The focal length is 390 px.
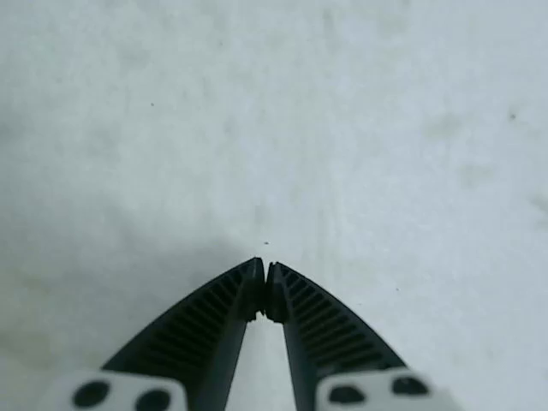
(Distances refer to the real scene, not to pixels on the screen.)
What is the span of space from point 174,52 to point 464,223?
0.430ft

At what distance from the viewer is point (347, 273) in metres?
0.147

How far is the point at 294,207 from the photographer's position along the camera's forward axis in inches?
5.70

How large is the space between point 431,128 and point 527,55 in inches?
2.36

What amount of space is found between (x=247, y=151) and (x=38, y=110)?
0.071m

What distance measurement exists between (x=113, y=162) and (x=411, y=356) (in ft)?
0.432

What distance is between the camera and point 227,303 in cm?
10.7

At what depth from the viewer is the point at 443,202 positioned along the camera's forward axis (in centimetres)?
15.8

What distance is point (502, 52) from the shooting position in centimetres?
16.9

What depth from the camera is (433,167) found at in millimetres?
158

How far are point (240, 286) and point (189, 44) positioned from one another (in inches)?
3.54

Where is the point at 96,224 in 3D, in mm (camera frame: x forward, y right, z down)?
(130, -63, 6)

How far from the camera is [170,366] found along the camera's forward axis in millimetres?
83

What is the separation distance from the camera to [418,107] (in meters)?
0.159

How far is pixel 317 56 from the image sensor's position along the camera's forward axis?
151 mm

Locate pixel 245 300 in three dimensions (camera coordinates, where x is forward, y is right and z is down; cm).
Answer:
(11.2, -1.1, 2.7)

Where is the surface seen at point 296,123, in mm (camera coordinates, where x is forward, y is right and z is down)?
(147, 5, -31)

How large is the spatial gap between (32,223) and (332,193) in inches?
4.07
